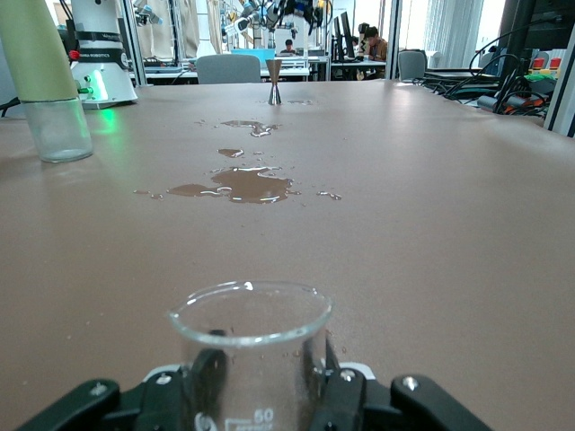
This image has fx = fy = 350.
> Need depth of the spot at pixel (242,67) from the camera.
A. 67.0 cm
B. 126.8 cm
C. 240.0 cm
C
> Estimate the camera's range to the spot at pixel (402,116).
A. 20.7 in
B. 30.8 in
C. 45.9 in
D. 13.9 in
B
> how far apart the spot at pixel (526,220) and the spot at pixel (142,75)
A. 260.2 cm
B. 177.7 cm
B
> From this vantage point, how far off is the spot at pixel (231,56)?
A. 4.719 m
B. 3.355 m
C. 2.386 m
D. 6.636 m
C
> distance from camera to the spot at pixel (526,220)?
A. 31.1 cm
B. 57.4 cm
A
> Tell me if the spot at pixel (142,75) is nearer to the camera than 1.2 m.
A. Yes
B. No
B
